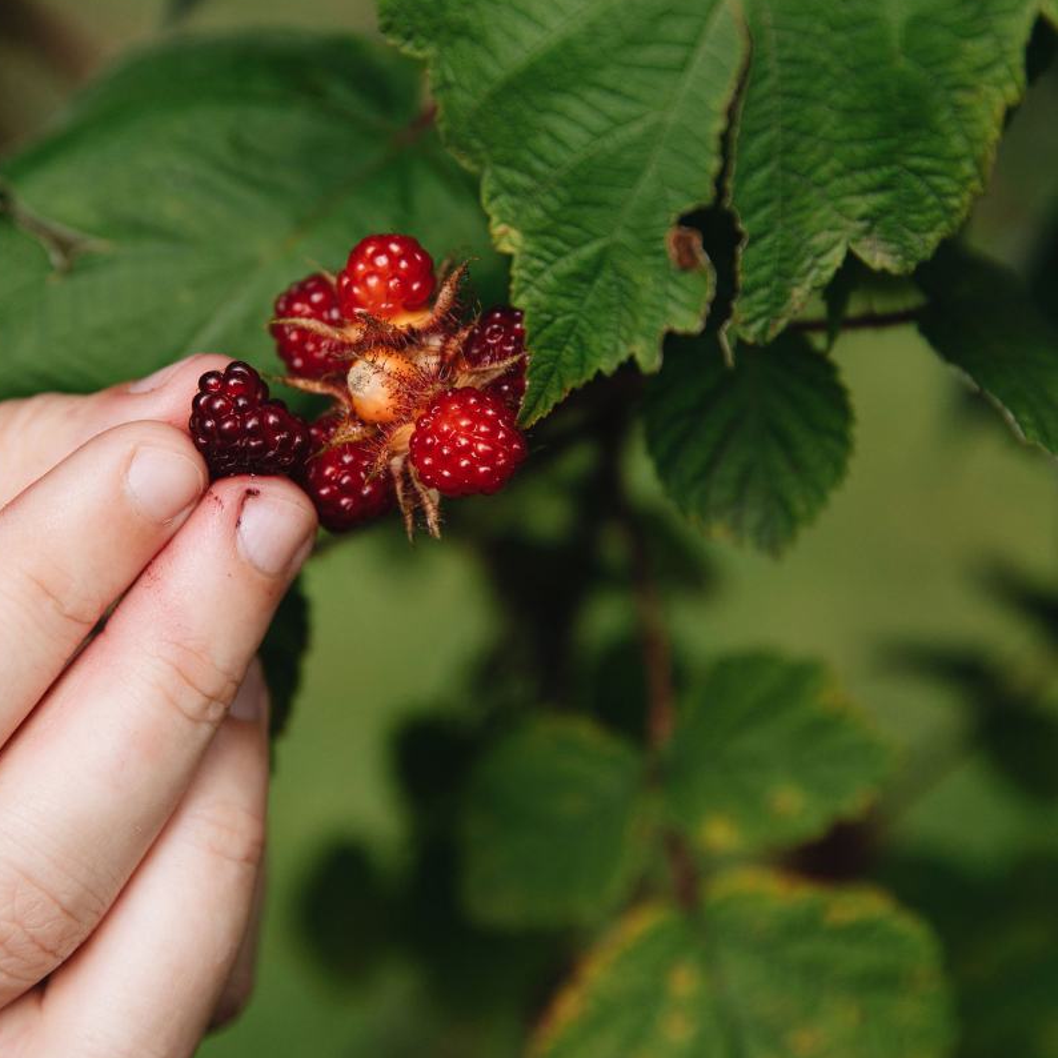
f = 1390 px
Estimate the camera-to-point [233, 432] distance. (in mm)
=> The depth is 146 millimetres.
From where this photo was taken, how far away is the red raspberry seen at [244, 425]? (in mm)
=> The depth is 145 millimetres.
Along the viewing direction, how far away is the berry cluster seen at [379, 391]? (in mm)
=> Depth: 151 millimetres.
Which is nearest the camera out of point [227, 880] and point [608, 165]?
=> Point [608, 165] is in front.
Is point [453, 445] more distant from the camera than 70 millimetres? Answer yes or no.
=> Yes.
